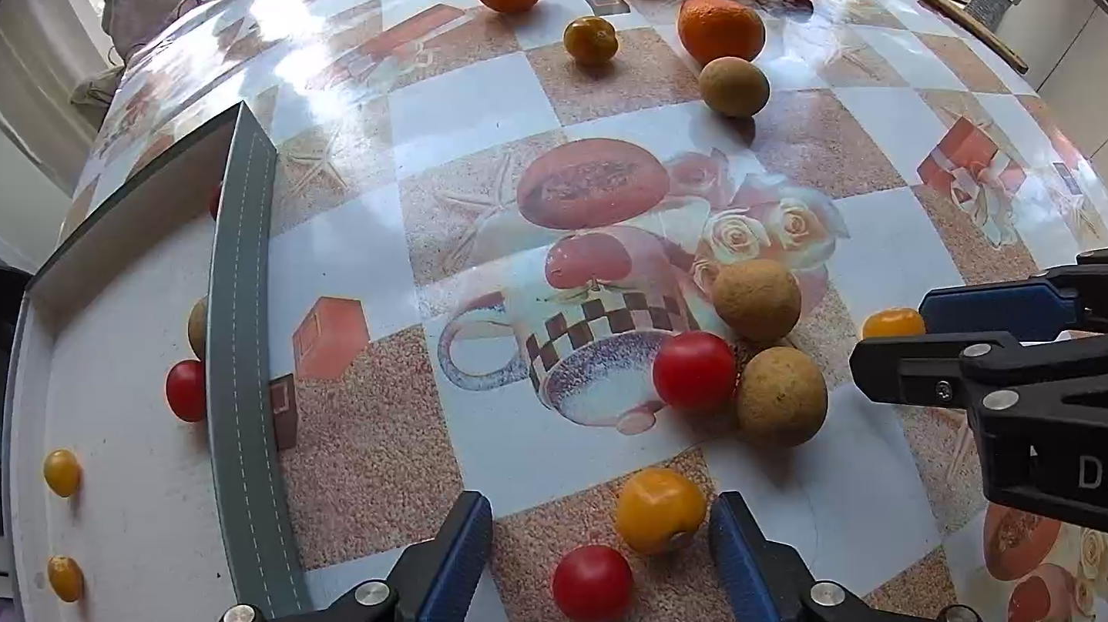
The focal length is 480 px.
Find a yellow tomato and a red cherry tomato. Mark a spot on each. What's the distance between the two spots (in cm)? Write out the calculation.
Yellow tomato: at (661, 510), depth: about 10.7 cm
Red cherry tomato: at (592, 580), depth: about 10.4 cm
Gap in the image plane: about 2.3 cm
Depth gap = 10.7 - 10.4 = 0.3 cm
Distance = sqrt(gap in the image plane^2 + depth gap^2) = sqrt(2.3^2 + 0.3^2) = 2.3 cm
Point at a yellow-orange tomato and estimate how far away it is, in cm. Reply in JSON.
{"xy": [892, 322], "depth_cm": 12.2}
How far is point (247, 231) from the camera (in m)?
0.132
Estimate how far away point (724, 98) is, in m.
0.152
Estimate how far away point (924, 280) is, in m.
0.145
